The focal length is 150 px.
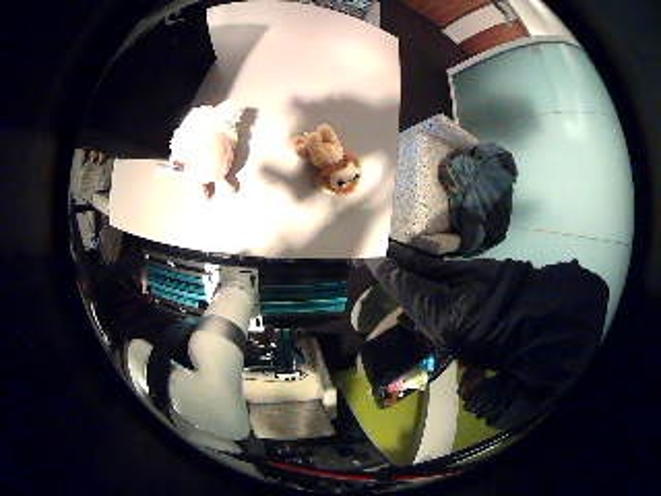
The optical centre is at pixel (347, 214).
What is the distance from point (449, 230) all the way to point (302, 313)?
1.06 m

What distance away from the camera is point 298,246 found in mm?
310

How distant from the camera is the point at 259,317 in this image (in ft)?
1.01

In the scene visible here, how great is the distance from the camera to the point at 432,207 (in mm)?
910

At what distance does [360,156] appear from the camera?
0.35 meters

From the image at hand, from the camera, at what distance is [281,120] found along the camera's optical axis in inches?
10.86

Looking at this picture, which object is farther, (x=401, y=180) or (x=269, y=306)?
(x=401, y=180)

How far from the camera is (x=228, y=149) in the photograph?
0.20m

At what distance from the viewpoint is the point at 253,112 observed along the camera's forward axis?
25.0cm

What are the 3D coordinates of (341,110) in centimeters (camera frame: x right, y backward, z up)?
(-2.1, -32.5, 23.5)

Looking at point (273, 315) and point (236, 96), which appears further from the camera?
point (273, 315)

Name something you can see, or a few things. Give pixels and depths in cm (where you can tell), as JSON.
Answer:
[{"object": "white table", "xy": [310, 73], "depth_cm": 28.5}, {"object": "brown teddy bear", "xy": [327, 160], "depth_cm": 26.4}, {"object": "white fluffy toy", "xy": [203, 145]}]

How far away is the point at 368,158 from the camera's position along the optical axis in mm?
360

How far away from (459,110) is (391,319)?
255.8 centimetres

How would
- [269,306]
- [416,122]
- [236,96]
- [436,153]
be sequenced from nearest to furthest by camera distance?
[236,96]
[269,306]
[436,153]
[416,122]

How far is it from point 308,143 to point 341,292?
37.4cm

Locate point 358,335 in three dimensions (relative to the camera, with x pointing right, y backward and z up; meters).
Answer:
(0.077, -1.297, -1.245)

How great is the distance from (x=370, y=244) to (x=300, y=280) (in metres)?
0.20
